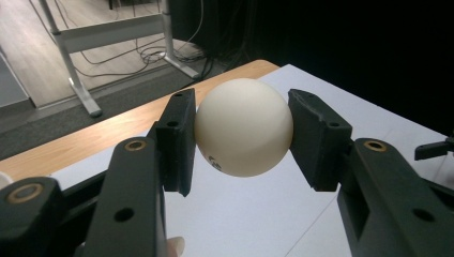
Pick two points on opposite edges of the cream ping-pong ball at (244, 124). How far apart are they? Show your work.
Physical span ≈ 4.5 cm
Edge pixels: (244, 78), (244, 176)
Span in pixels = 176 - 78 = 98 px
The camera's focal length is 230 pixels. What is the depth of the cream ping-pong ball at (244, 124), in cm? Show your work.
Depth = focal length * physical span / span in pixels = 230 * 4.5 / 98 = 10.6 cm
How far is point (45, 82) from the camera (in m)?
1.722
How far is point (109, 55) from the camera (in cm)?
213.4
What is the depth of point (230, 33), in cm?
177.3
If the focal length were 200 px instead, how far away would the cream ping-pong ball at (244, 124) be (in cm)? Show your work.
Depth = focal length * physical span / span in pixels = 200 * 4.5 / 98 = 9.2 cm
